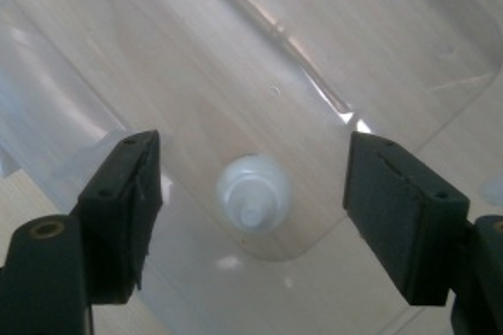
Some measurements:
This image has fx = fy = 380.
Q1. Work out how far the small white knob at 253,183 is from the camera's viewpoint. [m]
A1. It's 0.201 m away.

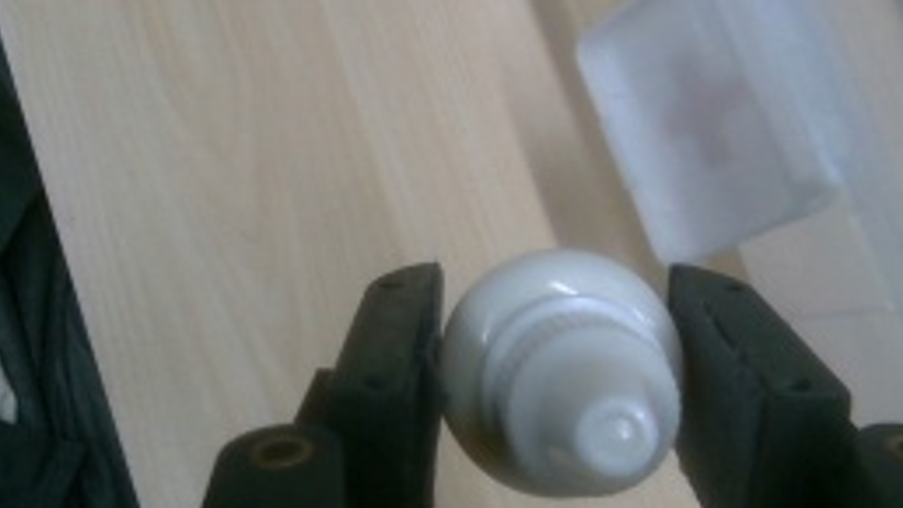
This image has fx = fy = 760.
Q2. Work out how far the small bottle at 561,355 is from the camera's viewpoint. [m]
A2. It's 0.080 m away.

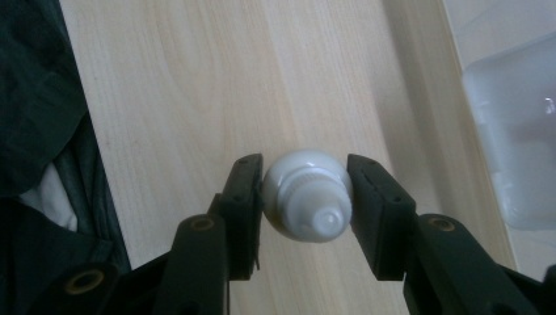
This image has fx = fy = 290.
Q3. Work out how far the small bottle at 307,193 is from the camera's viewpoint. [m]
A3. It's 0.080 m away.

